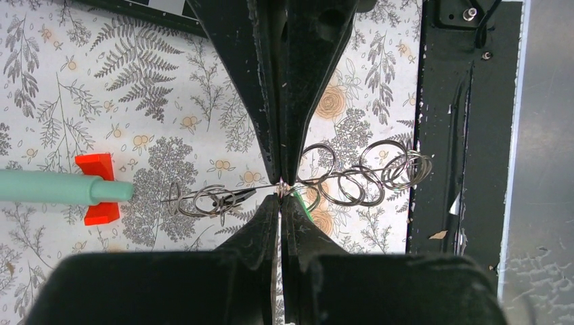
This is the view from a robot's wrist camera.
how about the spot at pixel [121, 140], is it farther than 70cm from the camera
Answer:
No.
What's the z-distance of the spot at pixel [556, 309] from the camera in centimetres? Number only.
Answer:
37.6
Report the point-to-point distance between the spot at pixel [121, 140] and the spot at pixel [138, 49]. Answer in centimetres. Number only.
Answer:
10.5
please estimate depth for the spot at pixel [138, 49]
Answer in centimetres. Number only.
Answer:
32.5
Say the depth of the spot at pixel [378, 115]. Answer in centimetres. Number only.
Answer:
34.9
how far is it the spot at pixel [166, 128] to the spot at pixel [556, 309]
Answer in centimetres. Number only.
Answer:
54.1
